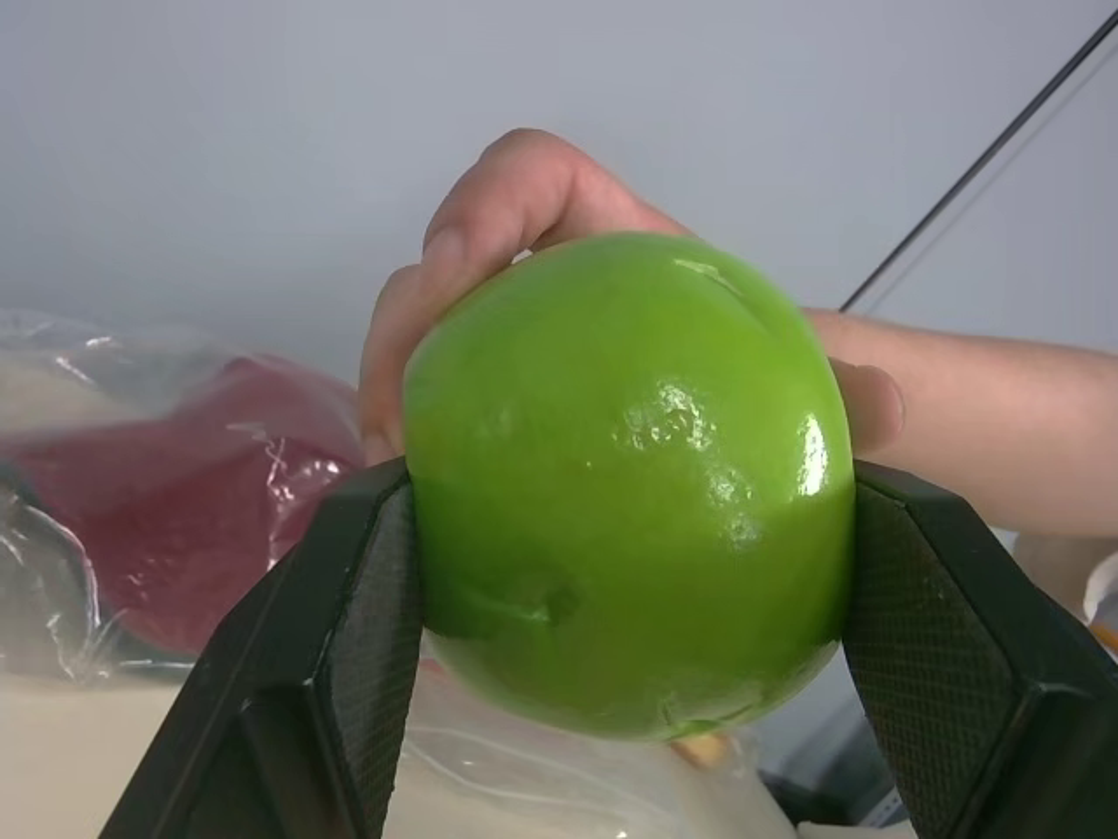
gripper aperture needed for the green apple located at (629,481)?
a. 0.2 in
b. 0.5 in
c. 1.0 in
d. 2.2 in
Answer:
d
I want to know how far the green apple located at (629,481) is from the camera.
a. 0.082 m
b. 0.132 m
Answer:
a
